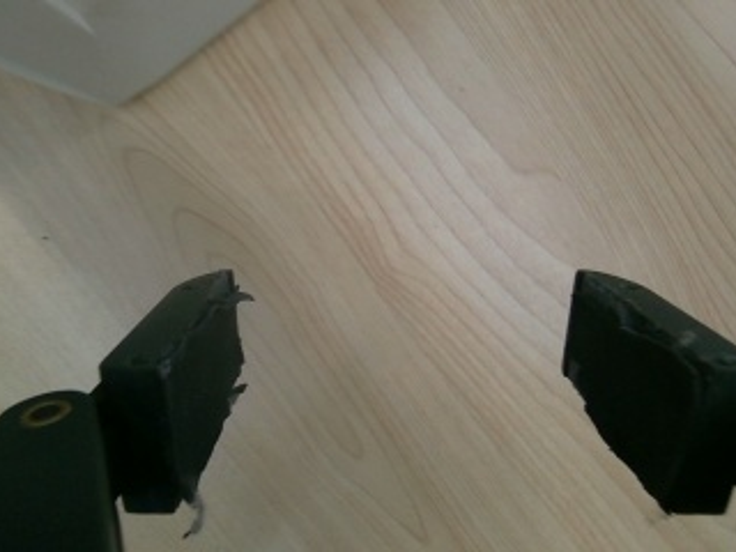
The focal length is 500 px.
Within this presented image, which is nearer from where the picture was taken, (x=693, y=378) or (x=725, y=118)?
(x=693, y=378)

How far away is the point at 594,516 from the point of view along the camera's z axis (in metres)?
0.218

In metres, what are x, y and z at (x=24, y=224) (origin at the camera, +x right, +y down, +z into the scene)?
(-0.134, -0.020, 0.191)

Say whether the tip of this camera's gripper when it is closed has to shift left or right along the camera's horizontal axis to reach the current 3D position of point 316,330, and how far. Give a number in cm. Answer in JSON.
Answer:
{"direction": "left", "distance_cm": 2.9}

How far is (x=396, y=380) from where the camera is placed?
0.677 ft

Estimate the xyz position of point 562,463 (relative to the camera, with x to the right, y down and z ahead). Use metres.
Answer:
(0.083, 0.080, 0.214)

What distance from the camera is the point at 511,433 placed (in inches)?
8.33

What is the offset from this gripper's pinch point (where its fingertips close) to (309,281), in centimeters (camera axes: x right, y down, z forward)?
(-3.1, -0.4, 8.7)

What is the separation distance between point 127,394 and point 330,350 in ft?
0.455

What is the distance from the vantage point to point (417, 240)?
199 mm

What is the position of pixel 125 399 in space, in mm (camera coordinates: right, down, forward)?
(-33, 17, 67)

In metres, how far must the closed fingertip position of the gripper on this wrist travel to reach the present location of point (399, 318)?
0.091

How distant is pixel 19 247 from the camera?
0.192 metres

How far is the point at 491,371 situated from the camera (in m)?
0.207

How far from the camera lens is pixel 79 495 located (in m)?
0.052

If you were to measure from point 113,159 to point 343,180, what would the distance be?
8.8 centimetres

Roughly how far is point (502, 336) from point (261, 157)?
4.73 inches

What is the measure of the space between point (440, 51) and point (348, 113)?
0.138 feet

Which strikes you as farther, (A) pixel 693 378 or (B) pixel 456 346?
(B) pixel 456 346

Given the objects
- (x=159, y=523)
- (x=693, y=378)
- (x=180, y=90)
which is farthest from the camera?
(x=159, y=523)

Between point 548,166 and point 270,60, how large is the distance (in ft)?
0.377

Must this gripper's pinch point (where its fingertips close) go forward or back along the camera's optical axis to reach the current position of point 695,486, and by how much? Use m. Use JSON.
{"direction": "back", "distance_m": 0.042}

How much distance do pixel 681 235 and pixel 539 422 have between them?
96 mm

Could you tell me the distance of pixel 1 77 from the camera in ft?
0.603

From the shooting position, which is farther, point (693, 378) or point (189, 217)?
point (189, 217)

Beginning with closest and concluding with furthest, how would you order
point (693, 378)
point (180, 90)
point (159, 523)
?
point (693, 378), point (180, 90), point (159, 523)

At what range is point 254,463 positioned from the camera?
0.208 metres
